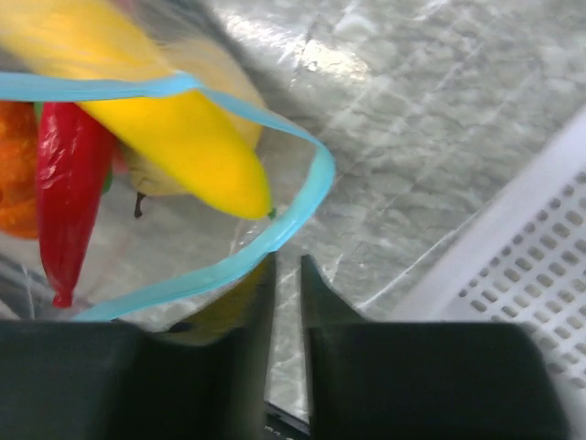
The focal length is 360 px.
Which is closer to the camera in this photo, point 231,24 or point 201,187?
point 201,187

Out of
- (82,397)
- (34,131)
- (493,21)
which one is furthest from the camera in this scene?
(493,21)

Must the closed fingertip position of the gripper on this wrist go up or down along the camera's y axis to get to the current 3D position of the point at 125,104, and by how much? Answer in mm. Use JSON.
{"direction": "up", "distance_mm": 59}

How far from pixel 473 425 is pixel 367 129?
217 mm

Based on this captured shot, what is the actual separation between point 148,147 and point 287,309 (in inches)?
6.85

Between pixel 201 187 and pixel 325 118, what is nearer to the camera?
pixel 201 187

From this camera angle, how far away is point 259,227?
0.27 m

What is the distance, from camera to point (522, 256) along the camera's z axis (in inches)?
8.71

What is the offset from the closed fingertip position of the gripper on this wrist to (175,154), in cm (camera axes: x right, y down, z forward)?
(-4.4, -4.4, -0.8)

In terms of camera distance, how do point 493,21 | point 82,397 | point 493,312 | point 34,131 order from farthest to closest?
point 493,312
point 493,21
point 34,131
point 82,397

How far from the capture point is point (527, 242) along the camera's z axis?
0.22 metres

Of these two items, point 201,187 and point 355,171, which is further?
point 355,171

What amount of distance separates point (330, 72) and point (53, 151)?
0.16 metres

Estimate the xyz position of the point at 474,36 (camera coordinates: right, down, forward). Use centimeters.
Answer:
(10.0, -10.4, 20.4)

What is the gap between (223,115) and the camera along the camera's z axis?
0.15 meters

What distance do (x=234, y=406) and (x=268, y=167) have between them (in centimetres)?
20.0

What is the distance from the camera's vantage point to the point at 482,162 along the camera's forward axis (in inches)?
8.60

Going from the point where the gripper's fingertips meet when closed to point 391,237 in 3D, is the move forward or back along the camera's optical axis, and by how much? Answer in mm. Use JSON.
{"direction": "forward", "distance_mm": 94}

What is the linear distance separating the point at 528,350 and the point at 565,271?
0.762 feet

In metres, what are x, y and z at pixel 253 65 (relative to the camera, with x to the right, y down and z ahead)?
(-0.031, -0.101, 0.238)

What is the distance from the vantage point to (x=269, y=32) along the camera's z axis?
0.23 meters

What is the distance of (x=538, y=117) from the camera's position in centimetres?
20.6

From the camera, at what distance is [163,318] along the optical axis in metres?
0.31

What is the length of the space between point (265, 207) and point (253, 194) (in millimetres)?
13

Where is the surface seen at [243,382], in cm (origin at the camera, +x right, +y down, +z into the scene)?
(-1.1, 3.3, 7.2)

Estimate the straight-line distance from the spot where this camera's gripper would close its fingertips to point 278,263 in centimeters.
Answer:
12.0

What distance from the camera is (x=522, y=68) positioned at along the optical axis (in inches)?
7.96
